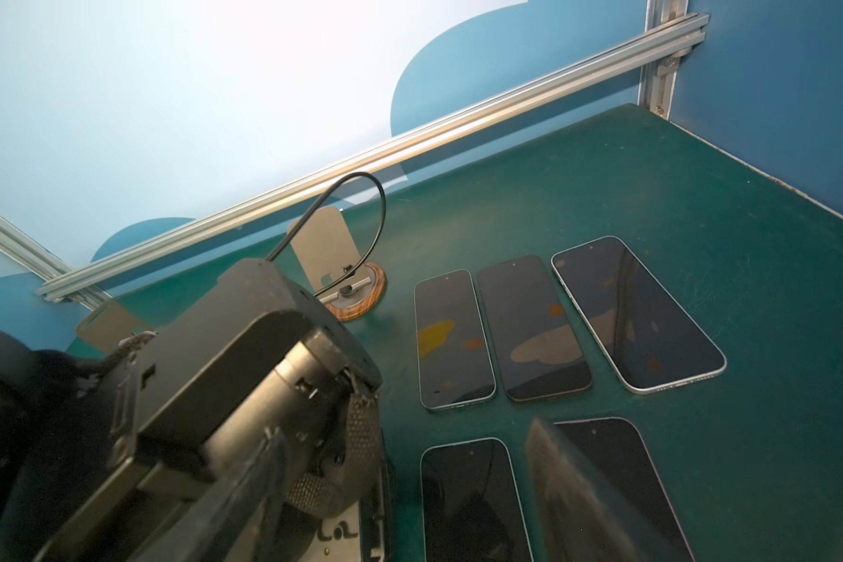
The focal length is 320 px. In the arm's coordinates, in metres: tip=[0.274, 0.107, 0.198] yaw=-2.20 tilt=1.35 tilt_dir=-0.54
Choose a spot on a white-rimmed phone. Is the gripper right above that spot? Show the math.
White-rimmed phone: at (659, 350)
Spot straight below the gripper: (500, 552)
Gap right in the picture: about 0.152 m
Gap up in the picture: about 0.106 m
Picture right, in the arm's axes = (cos(yaw), sin(yaw)) = (cos(-2.20), sin(-2.20)) = (-0.589, -0.808)
Picture up, in the arm's axes = (-sin(yaw), cos(yaw)) = (0.808, -0.589)
Move = gap right * picture right + gap up * picture up = 0.152 * (-0.589, -0.808) + 0.106 * (0.808, -0.589) = (-0.004, -0.185) m
Target = tip + move = (0.274, 0.107) + (-0.004, -0.185) = (0.270, -0.078) m
Length of the move = sqrt((-0.004)^2 + (-0.185)^2) = 0.185 m
Lined up (within 0.02 m)? 0.185 >= 0.02, so no
